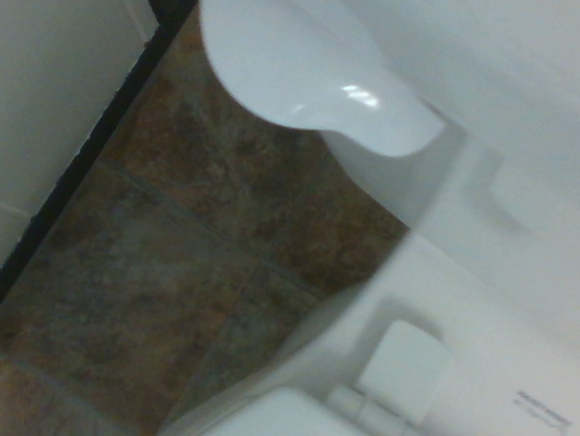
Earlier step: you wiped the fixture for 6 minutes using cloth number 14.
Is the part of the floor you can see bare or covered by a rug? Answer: Bare
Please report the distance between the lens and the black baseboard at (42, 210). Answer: 79.0 cm.
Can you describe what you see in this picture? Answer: It is a slightly blurry, tilted view of glossy white fixtures, apparently part of a toilet, above a brown and grey tiled floor beside a pale wall with black trim.
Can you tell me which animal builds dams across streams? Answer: The beaver
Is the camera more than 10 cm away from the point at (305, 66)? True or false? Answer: True.
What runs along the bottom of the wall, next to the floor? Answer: A black strip of baseboard runs along the bottom of the wall, next to the tiled floor.
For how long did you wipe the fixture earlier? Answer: I wiped the fixture for 6 minutes.
